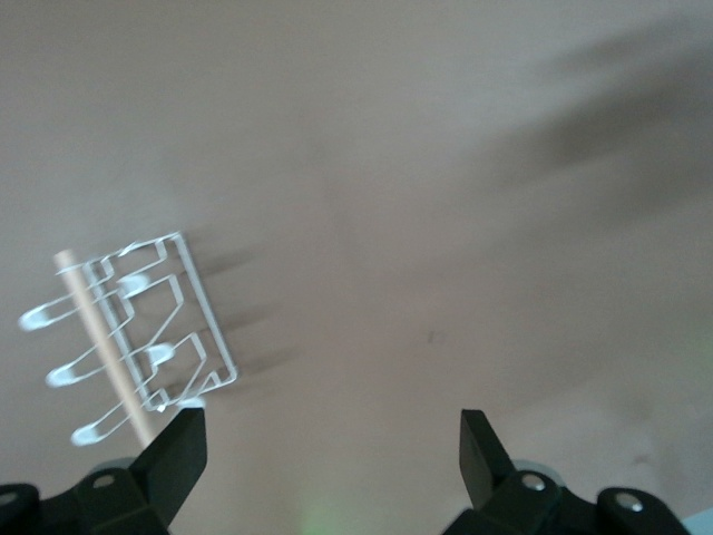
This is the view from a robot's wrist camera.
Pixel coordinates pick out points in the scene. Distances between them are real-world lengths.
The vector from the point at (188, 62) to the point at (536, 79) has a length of 485mm.
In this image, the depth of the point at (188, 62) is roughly 563mm.
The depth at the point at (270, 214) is 608mm.
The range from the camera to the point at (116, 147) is 570mm.
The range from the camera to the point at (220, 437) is 654mm.
